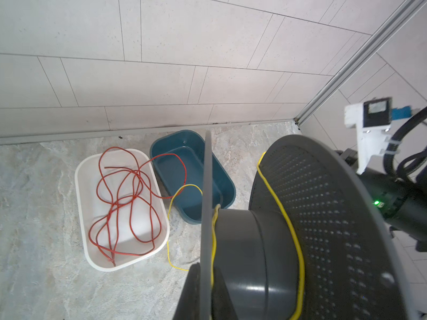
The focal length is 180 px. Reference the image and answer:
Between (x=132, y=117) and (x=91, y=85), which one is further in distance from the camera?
(x=132, y=117)

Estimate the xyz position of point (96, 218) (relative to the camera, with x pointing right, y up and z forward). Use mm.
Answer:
(-270, -125, 388)

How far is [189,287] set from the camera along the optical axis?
0.073 metres

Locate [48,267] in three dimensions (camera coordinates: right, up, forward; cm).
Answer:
(-33.0, -20.1, 32.4)

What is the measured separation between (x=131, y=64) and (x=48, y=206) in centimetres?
35.9

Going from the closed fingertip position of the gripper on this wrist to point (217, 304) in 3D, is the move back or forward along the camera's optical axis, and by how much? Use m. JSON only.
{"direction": "back", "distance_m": 0.028}

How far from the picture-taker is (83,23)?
327mm

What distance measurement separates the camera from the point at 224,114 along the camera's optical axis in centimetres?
68.4

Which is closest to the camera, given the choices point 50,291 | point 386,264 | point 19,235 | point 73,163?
point 386,264

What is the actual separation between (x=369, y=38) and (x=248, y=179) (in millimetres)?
559

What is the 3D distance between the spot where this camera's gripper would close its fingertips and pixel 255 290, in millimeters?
46

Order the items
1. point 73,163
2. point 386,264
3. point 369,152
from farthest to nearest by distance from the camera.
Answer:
point 73,163 > point 369,152 > point 386,264

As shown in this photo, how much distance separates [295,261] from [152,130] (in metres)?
0.539

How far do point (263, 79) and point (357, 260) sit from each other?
0.605m

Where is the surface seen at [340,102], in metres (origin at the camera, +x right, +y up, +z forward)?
(0.482, 0.202, 0.730)

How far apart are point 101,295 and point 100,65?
0.458 metres

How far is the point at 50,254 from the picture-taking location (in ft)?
1.098

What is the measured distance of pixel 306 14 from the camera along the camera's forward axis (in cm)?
47.8

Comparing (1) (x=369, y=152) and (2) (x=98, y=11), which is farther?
(2) (x=98, y=11)

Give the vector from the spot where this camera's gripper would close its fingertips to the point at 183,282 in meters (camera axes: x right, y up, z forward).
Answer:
(-0.061, -0.205, 0.299)

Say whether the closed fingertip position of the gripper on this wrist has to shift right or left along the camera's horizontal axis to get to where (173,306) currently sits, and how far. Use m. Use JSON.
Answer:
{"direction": "left", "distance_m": 0.078}

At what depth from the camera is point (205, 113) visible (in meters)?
0.643

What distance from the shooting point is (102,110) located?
48.2 cm

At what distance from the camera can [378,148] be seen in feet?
0.849

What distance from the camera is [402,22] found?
572mm

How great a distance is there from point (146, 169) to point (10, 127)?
1.171ft

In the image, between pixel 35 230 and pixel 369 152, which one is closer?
pixel 369 152
